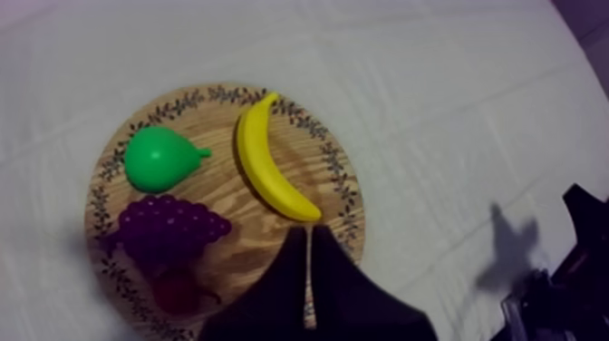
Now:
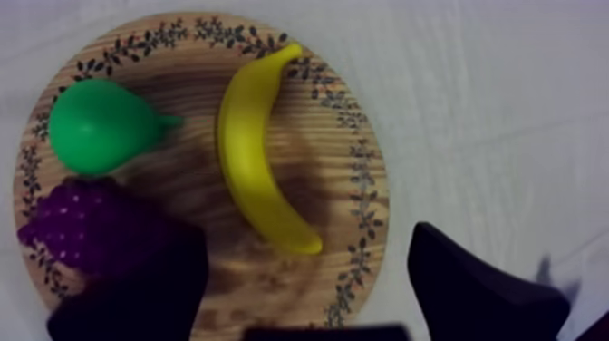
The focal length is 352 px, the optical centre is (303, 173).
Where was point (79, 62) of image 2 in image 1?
[131, 124]
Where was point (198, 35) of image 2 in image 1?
[211, 97]
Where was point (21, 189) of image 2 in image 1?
[92, 219]
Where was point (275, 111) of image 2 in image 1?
[269, 136]
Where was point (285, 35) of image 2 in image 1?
[265, 89]
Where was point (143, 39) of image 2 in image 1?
[175, 104]
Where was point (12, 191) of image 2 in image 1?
[84, 222]
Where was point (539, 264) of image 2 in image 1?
[490, 208]
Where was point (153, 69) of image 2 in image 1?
[185, 122]
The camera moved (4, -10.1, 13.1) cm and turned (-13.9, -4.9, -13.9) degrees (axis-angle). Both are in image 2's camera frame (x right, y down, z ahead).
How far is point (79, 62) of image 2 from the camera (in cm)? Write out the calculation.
Same point in image 1: (131, 124)
Lens distortion: too large to triangulate
Estimated depth ~ 23.1 cm
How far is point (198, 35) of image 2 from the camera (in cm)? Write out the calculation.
Same point in image 1: (211, 97)
Lens distortion: too large to triangulate
Estimated depth ~ 25.2 cm
